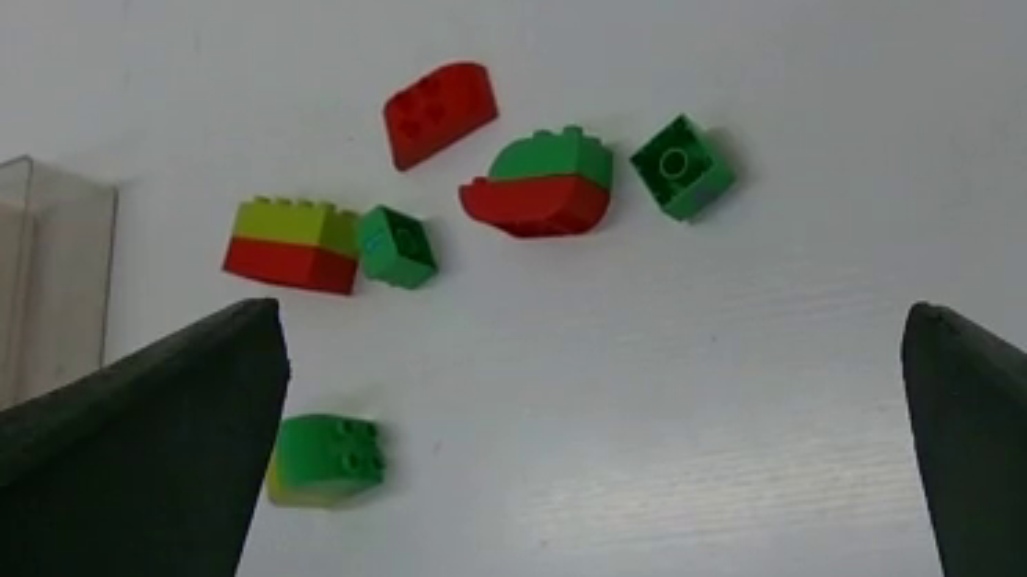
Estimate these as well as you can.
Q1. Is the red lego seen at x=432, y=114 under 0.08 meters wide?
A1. Yes

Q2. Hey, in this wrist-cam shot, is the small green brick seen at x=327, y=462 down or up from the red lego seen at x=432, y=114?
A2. Down

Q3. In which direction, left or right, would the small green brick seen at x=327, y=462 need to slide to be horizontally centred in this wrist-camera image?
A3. Right

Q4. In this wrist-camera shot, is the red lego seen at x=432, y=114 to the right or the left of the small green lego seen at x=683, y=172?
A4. Left

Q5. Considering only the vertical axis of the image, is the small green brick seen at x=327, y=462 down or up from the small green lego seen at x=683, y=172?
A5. Down

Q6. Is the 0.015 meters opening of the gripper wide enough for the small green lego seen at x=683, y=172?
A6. No

